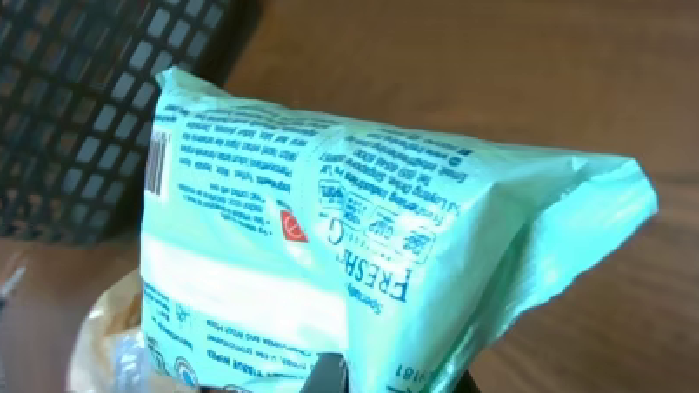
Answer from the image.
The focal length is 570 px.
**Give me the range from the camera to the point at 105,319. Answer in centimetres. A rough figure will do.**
51

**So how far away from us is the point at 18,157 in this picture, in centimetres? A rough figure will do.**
54

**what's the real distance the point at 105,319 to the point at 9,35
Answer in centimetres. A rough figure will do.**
26

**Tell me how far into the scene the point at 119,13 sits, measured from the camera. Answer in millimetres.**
536

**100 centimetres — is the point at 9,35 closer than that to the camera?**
Yes.

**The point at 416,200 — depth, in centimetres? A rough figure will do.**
8

